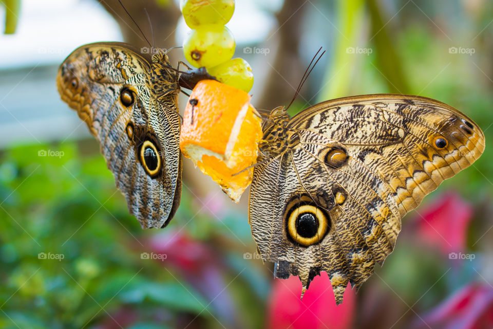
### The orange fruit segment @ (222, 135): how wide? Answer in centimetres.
approx. 2.5 cm

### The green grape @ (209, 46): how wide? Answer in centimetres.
approx. 1.6 cm

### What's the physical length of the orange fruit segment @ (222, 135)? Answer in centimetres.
approx. 3.7 cm

